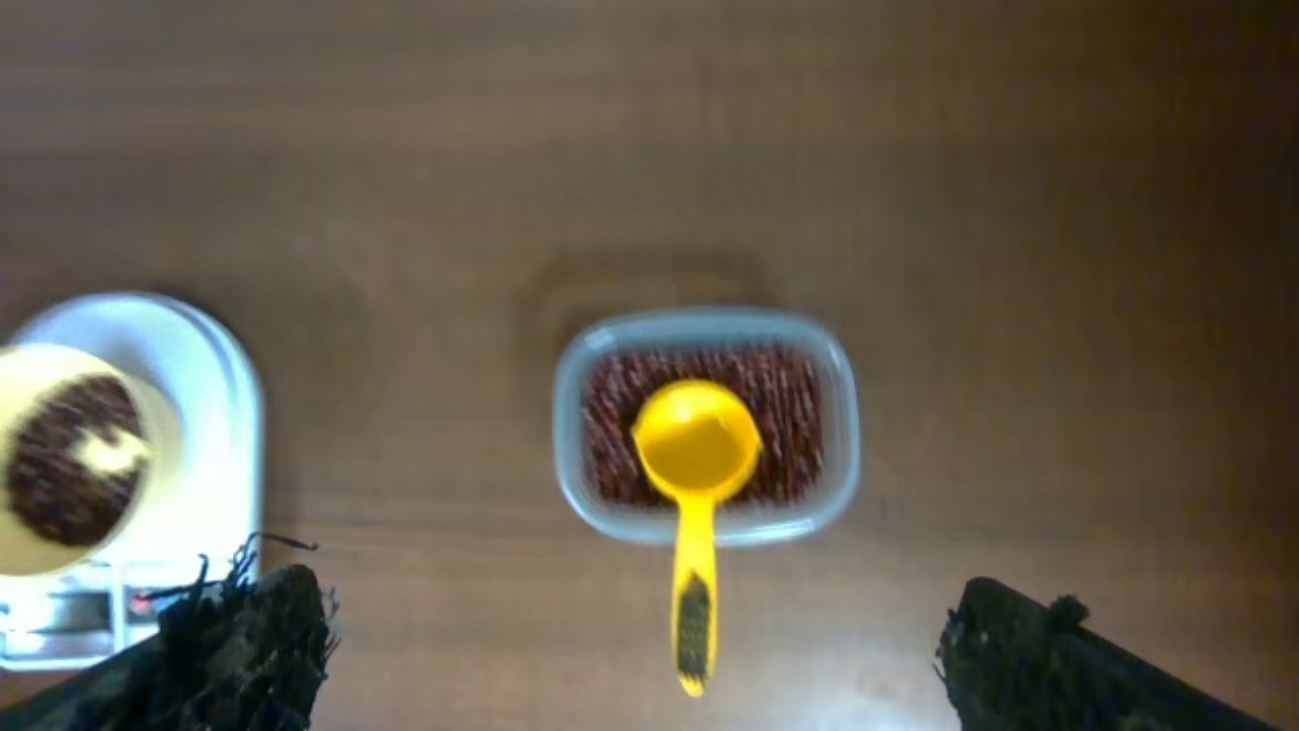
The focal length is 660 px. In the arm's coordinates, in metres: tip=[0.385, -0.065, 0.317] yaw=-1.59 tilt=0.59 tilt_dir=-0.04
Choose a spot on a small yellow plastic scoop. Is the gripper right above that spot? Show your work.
Small yellow plastic scoop: pixel (697, 437)
Where the gripper would land: (639, 511)
Error right in the picture ≈ 0.032 m
Error up in the picture ≈ 0.040 m
Picture right, in the arm's axes = (cos(yaw), sin(yaw)) = (cos(-1.59), sin(-1.59)) = (-0.019, -1.000)
Picture up, in the arm's axes = (-sin(yaw), cos(yaw)) = (1.000, -0.019)
Move = error right × picture right + error up × picture up = 0.032 × (-0.019, -1.000) + 0.040 × (1.000, -0.019) = (0.039, -0.033) m
Goal = tip + move = (0.385, -0.065) + (0.039, -0.033) = (0.424, -0.098) m
Length of the move = √(0.039² + (-0.033)²) = 0.051 m
Lined up (within 0.02 m)? 0.051 ≥ 0.02, so no
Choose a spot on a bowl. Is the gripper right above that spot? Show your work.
Bowl: pixel (697, 327)
Where the gripper would land: (639, 511)
Error right in the picture ≈ 0.030 m
Error up in the picture ≈ 0.099 m
Picture right, in the arm's axes = (cos(yaw), sin(yaw)) = (cos(-1.59), sin(-1.59)) = (-0.019, -1.000)
Picture up, in the arm's axes = (-sin(yaw), cos(yaw)) = (1.000, -0.019)
Move = error right × picture right + error up × picture up = 0.030 × (-0.019, -1.000) + 0.099 × (1.000, -0.019) = (0.098, -0.032) m
Goal = tip + move = (0.385, -0.065) + (0.098, -0.032) = (0.483, -0.097) m
Length of the move = √(0.098² + (-0.032)²) = 0.103 m
Lined up (within 0.02 m)? 0.103 ≥ 0.02, so no
